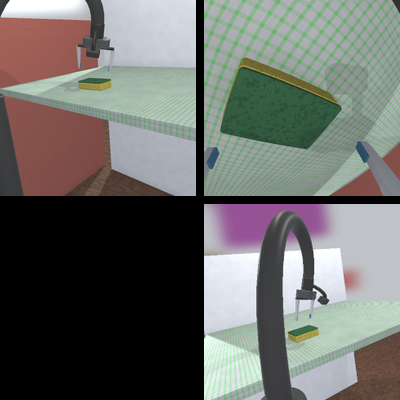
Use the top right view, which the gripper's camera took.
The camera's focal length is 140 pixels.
how much further does the gripper need to advance to be level with the sponge 3.8 cm
Tell me the sideways offset of the sponge relative to the end effector. Left: 0.8 cm
